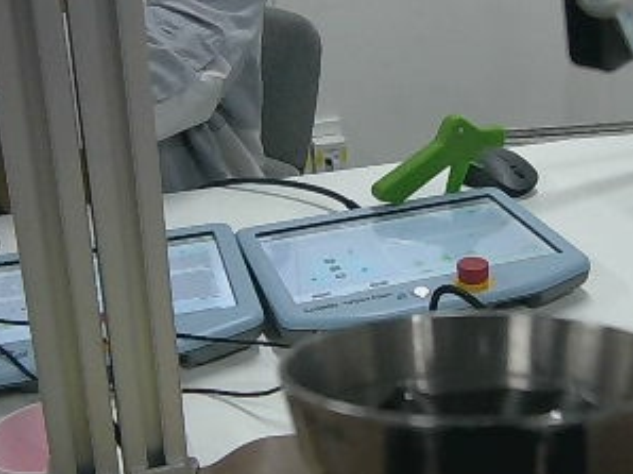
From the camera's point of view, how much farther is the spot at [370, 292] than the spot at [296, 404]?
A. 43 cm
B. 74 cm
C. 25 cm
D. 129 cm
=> B
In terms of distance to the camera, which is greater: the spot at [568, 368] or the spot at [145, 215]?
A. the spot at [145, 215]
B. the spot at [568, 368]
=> A
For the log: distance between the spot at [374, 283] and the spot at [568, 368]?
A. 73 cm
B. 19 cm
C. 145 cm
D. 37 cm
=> A
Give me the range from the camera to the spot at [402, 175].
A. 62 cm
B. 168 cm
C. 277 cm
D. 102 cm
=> D
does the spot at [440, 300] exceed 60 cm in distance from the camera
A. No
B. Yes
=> B
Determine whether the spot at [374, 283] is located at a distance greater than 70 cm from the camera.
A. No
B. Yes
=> B
